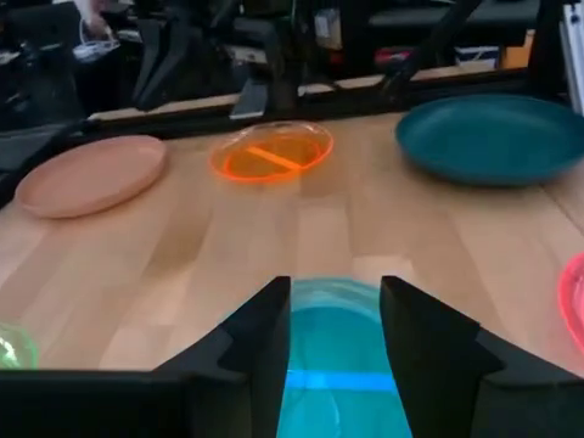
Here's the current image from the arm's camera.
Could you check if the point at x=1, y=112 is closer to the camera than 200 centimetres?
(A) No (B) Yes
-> (A) No
